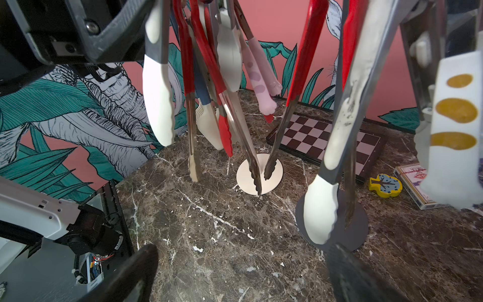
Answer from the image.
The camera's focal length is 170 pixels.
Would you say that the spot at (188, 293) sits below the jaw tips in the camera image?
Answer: yes
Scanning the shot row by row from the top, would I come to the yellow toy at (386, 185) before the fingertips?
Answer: yes
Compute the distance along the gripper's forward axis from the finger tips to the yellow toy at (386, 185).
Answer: around 24.2 centimeters
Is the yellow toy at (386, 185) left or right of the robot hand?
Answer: right
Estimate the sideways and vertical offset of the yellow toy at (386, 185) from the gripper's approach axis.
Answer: right by 31.8 centimeters, down by 13.0 centimeters
